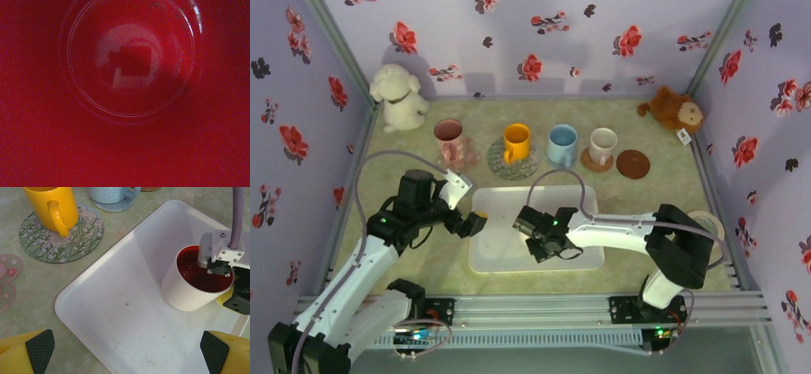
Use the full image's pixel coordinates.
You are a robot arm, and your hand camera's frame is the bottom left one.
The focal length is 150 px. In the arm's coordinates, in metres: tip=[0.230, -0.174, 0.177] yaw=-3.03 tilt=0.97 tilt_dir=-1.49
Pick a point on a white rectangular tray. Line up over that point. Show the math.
White rectangular tray: pixel (109, 315)
Going straight down, the gripper lands at: (123, 345)
Gap right in the picture ≈ -0.024 m
Gap up in the picture ≈ 0.046 m
Picture right, in the arm's axes = (cos(yaw), sin(yaw)) = (cos(-3.03), sin(-3.03)) = (-0.994, -0.111)
Picture up, in the arm's axes = (-sin(yaw), cos(yaw)) = (0.111, -0.994)
Move = gap right * picture right + gap up * picture up = -0.024 * (-0.994, -0.111) + 0.046 * (0.111, -0.994) = (0.029, -0.043) m
Target = tip + move = (0.230, -0.174) + (0.029, -0.043) = (0.259, -0.217) m
Length of the move = sqrt(0.029^2 + (-0.043)^2) = 0.052 m
Lined up before the move (within 0.02 m)? 0.052 >= 0.02, so no
